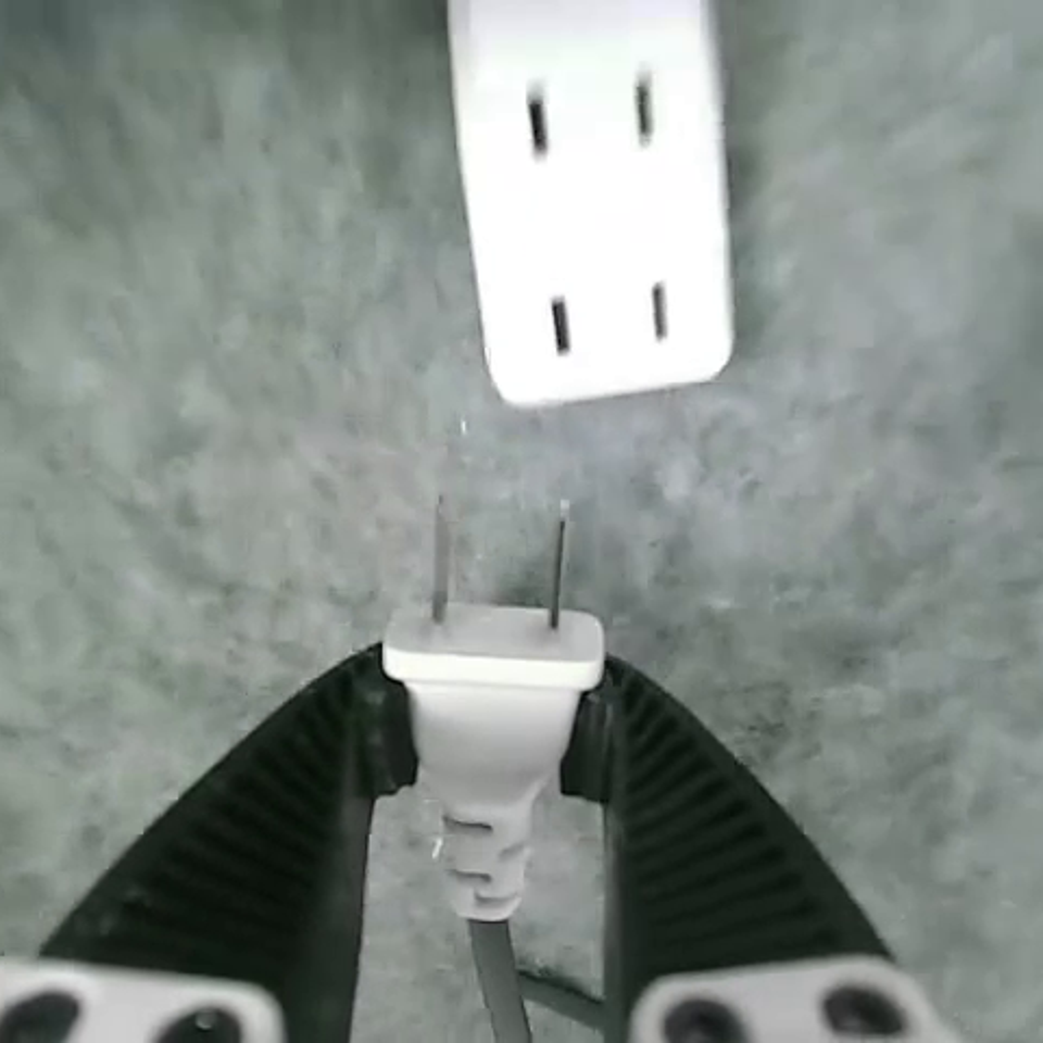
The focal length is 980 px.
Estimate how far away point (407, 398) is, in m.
0.145
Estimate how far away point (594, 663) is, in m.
0.122
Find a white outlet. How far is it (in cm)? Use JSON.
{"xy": [585, 98], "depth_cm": 11.3}
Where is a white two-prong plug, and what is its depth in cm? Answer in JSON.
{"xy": [494, 674], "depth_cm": 12.1}
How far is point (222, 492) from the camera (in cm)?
14.9
